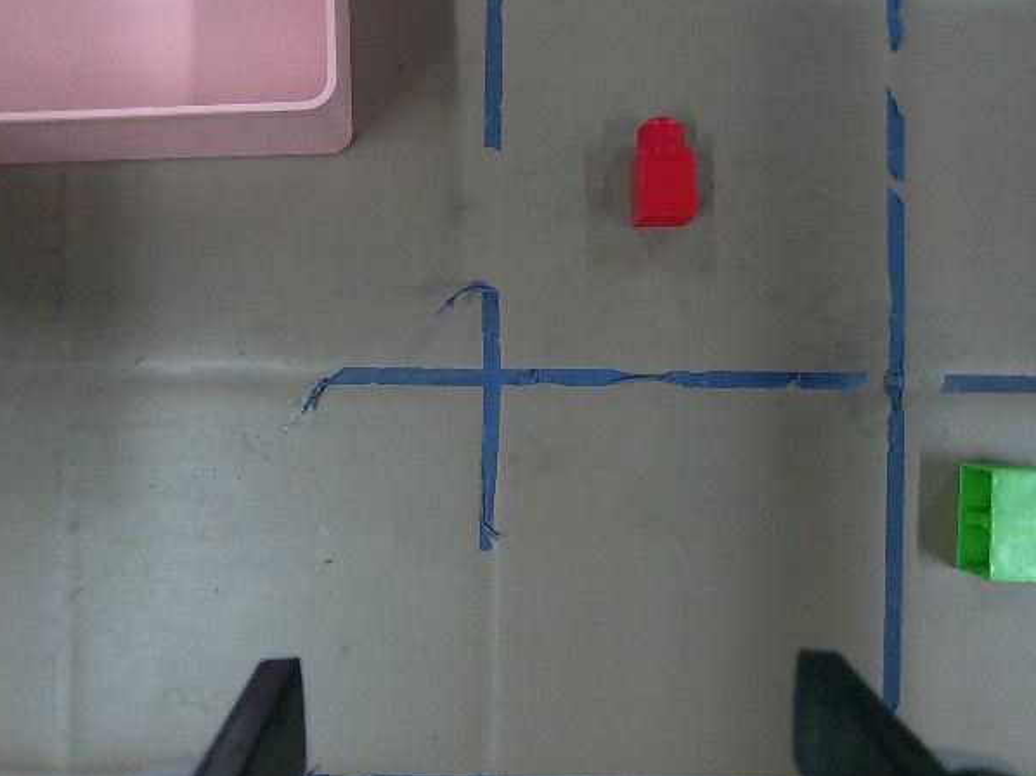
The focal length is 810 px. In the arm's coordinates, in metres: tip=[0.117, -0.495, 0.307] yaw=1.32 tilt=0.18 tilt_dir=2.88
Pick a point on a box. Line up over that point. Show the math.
Box: at (135, 132)
Where the gripper would land: (508, 518)
Gap right in the image ~ -0.184 m
Gap up in the image ~ 0.204 m
Image right, in the arm's axes = (cos(yaw), sin(yaw)) = (cos(1.32), sin(1.32)) = (0.248, 0.969)
Image up, in the arm's axes = (-sin(yaw), cos(yaw)) = (-0.969, 0.248)
Move = gap right * image right + gap up * image up = -0.184 * (0.248, 0.969) + 0.204 * (-0.969, 0.248) = (-0.243, -0.128) m
Goal = tip + move = (0.117, -0.495) + (-0.243, -0.128) = (-0.126, -0.623) m
Distance to move = sqrt((-0.243)**2 + (-0.128)**2) = 0.275 m
Already lined up (within 0.02 m)? 0.275 >= 0.02, so no
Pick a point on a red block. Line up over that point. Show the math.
Red block: at (660, 175)
Where the gripper would land: (508, 518)
Gap right in the image ~ 0.087 m
Gap up in the image ~ 0.189 m
Image right, in the arm's axes = (cos(yaw), sin(yaw)) = (cos(1.32), sin(1.32)) = (0.248, 0.969)
Image up, in the arm's axes = (-sin(yaw), cos(yaw)) = (-0.969, 0.248)
Move = gap right * image right + gap up * image up = 0.087 * (0.248, 0.969) + 0.189 * (-0.969, 0.248) = (-0.162, 0.131) m
Goal = tip + move = (0.117, -0.495) + (-0.162, 0.131) = (-0.045, -0.364) m
Distance to move = sqrt((-0.162)**2 + 0.131**2) = 0.208 m
Already lined up (within 0.02 m)? 0.208 >= 0.02, so no
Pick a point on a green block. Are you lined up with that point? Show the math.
Green block: at (998, 522)
Where the gripper would land: (508, 518)
Gap right in the image ~ 0.268 m
Gap up in the image ~ -0.005 m
Image right, in the arm's axes = (cos(yaw), sin(yaw)) = (cos(1.32), sin(1.32)) = (0.248, 0.969)
Image up, in the arm's axes = (-sin(yaw), cos(yaw)) = (-0.969, 0.248)
Move = gap right * image right + gap up * image up = 0.268 * (0.248, 0.969) + (-0.005) * (-0.969, 0.248) = (0.071, 0.258) m
Goal = tip + move = (0.117, -0.495) + (0.071, 0.258) = (0.188, -0.237) m
Distance to move = sqrt(0.071**2 + 0.258**2) = 0.268 m
Lined up (within 0.02 m)? 0.268 >= 0.02, so no
